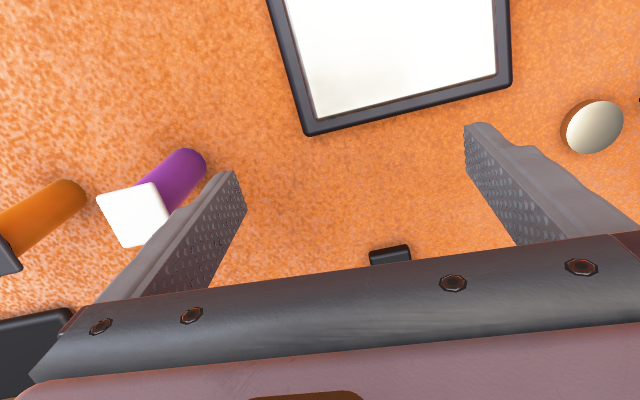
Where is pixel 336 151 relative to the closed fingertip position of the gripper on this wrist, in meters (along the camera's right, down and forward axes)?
(-0.002, -0.021, 0.085)

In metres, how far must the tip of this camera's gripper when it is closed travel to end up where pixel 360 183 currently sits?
0.097

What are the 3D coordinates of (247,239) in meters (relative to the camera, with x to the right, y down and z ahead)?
(-0.059, 0.032, 0.304)

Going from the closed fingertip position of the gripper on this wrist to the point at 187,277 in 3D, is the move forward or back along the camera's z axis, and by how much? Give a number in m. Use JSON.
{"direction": "back", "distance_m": 0.054}

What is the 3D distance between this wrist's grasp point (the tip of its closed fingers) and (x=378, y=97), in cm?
7.9

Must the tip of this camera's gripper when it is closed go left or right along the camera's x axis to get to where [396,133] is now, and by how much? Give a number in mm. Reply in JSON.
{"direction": "right", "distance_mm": 40}

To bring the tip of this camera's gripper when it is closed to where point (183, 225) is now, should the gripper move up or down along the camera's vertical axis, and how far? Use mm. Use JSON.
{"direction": "down", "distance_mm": 24}

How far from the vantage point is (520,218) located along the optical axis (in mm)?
115

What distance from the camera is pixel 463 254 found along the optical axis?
0.073 m

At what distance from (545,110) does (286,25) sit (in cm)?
18.0

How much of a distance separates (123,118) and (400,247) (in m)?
0.225

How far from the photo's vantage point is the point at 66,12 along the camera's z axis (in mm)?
235

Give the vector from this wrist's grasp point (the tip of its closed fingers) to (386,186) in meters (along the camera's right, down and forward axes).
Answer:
(0.036, 0.004, 0.096)

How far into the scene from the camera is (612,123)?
248mm

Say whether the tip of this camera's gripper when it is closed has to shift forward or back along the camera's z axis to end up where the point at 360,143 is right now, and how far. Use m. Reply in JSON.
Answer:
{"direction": "forward", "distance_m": 0.082}

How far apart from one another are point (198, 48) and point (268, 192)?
10.9 cm

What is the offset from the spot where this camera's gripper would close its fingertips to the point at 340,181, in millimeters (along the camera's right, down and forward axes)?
(2, 1, 95)

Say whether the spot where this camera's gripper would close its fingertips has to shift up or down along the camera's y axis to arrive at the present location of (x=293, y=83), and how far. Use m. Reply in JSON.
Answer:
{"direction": "up", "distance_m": 0.061}

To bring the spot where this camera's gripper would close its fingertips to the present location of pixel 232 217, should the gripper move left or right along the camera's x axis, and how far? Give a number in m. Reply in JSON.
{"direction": "left", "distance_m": 0.055}

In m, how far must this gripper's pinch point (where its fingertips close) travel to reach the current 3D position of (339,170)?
0.092
